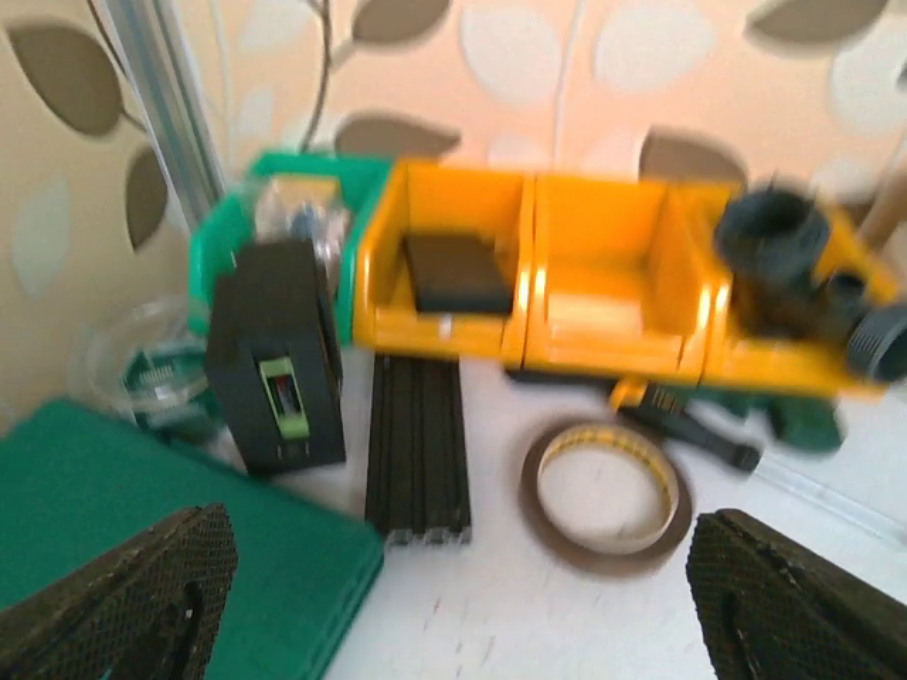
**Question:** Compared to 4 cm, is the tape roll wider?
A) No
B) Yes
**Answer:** B) Yes

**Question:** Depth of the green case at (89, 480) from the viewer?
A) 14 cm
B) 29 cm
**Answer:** B) 29 cm

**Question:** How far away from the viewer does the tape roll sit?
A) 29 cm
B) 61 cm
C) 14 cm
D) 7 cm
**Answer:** A) 29 cm

